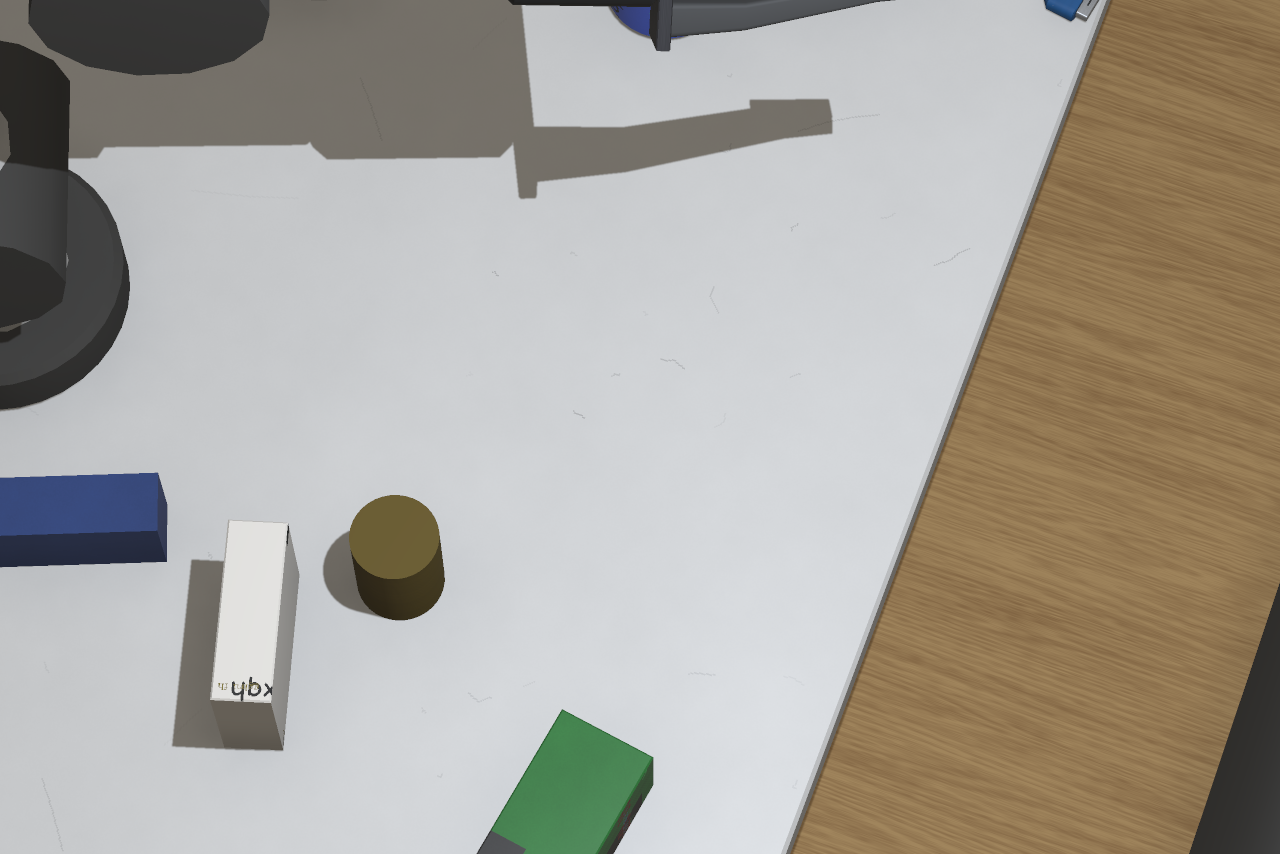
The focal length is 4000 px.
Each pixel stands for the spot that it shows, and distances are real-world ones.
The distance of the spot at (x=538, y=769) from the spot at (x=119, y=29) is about 1.3 ft.
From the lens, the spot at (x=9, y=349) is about 6.2 ft away.
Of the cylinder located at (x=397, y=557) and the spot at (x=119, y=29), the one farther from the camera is the cylinder located at (x=397, y=557).
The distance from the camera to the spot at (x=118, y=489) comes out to 6.0 ft.
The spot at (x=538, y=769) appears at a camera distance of 5.9 ft.
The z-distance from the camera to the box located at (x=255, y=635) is 5.9 ft.
